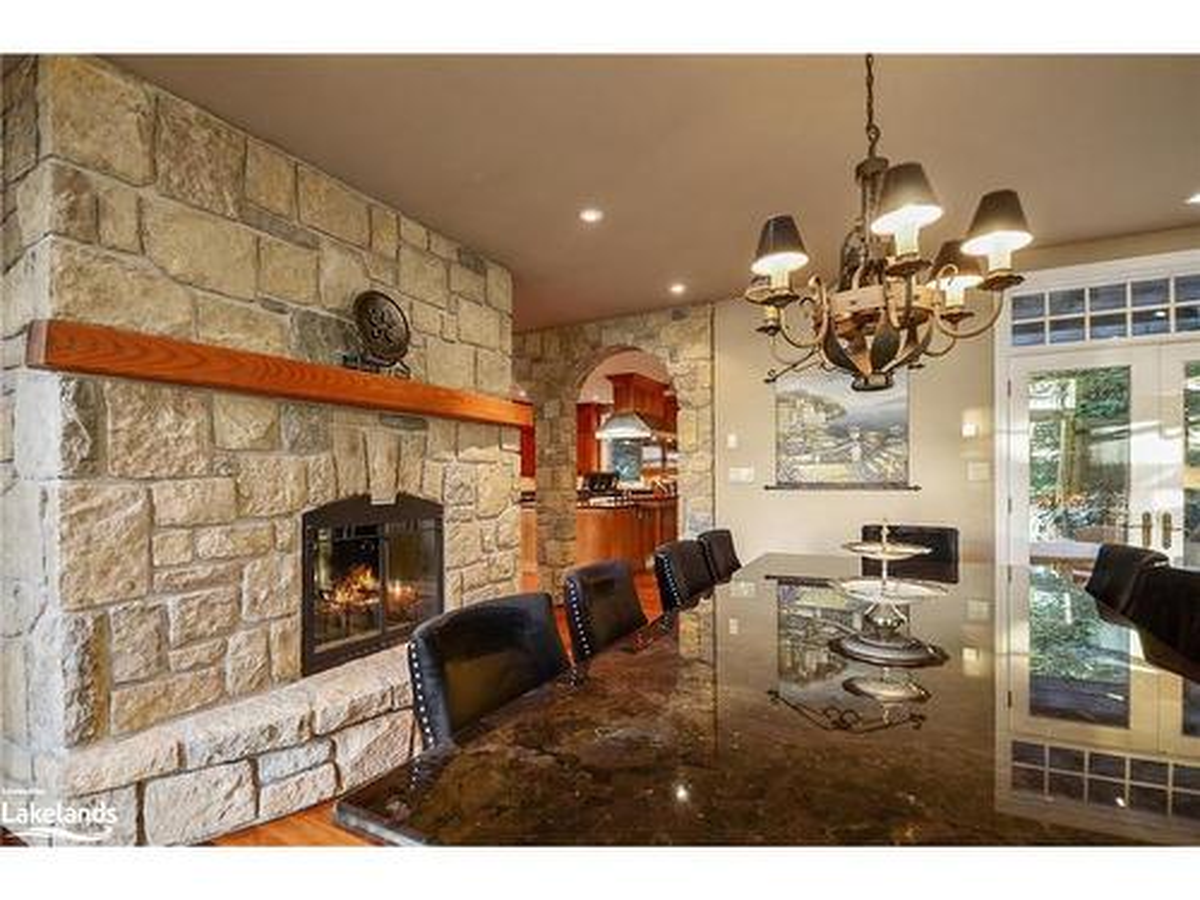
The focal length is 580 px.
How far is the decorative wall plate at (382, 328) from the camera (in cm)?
259.5
